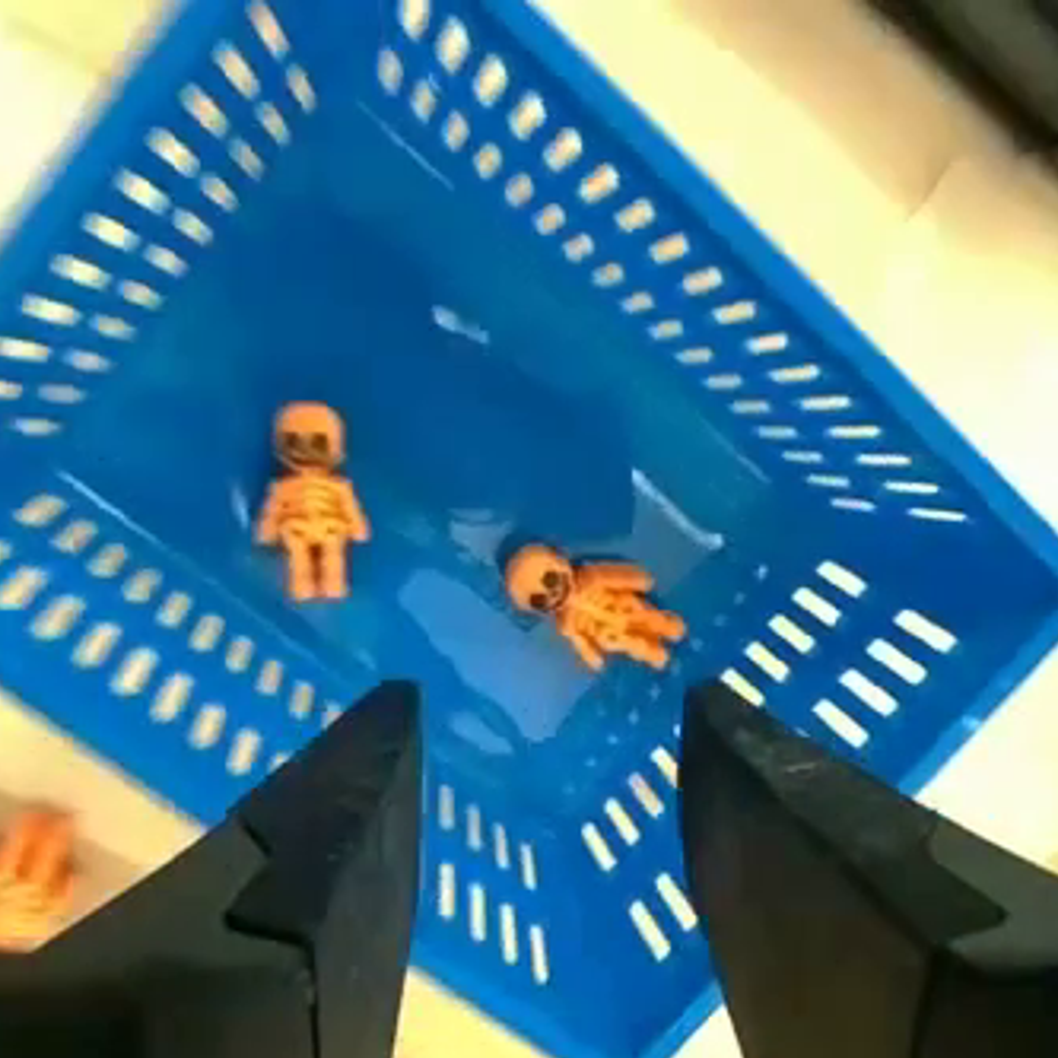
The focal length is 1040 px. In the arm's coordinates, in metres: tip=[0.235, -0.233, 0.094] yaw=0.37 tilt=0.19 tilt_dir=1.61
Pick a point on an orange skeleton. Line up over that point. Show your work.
Orange skeleton: pixel (589, 598)
Going straight down, the gripper lands at: (495, 575)
Gap right in the image ~ 0.018 m
Gap up in the image ~ -0.004 m
Image right, in the arm's axes = (cos(yaw), sin(yaw)) = (cos(0.37), sin(0.37)) = (0.932, 0.362)
Image up, in the arm's axes = (-sin(yaw), cos(yaw)) = (-0.362, 0.932)
Move = gap right * image right + gap up * image up = 0.018 * (0.932, 0.362) + (-0.004) * (-0.362, 0.932) = (0.018, 0.003) m
Target = tip + move = (0.235, -0.233) + (0.018, 0.003) = (0.253, -0.230) m
Length of the move = sqrt(0.018**2 + 0.003**2) = 0.018 m
Lined up before moving (within 0.02 m)? 0.018 < 0.02, so yes
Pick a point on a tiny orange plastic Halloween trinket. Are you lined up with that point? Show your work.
Tiny orange plastic Halloween trinket: pixel (312, 522)
Going straight down, the gripper lands at: (495, 575)
Gap right in the image ~ -0.034 m
Gap up in the image ~ 0.012 m
Image right, in the arm's axes = (cos(yaw), sin(yaw)) = (cos(0.37), sin(0.37)) = (0.932, 0.362)
Image up, in the arm's axes = (-sin(yaw), cos(yaw)) = (-0.362, 0.932)
Move = gap right * image right + gap up * image up = -0.034 * (0.932, 0.362) + 0.012 * (-0.362, 0.932) = (-0.036, -0.001) m
Target = tip + move = (0.235, -0.233) + (-0.036, -0.001) = (0.199, -0.234) m
Length of the move = sqrt((-0.036)**2 + (-0.001)**2) = 0.036 m
Lined up (within 0.02 m)? 0.036 >= 0.02, so no
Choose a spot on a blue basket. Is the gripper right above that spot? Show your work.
Blue basket: pixel (370, 220)
Going straight down, the gripper lands at: (495, 575)
Gap right in the image ~ -0.024 m
Gap up in the image ~ 0.066 m
Image right, in the arm's axes = (cos(yaw), sin(yaw)) = (cos(0.37), sin(0.37)) = (0.932, 0.362)
Image up, in the arm's axes = (-sin(yaw), cos(yaw)) = (-0.362, 0.932)
Move = gap right * image right + gap up * image up = -0.024 * (0.932, 0.362) + 0.066 * (-0.362, 0.932) = (-0.046, 0.053) m
Target = tip + move = (0.235, -0.233) + (-0.046, 0.053) = (0.189, -0.180) m
Length of the move = sqrt((-0.046)**2 + 0.053**2) = 0.070 m
Lined up (within 0.02 m)? 0.070 >= 0.02, so no
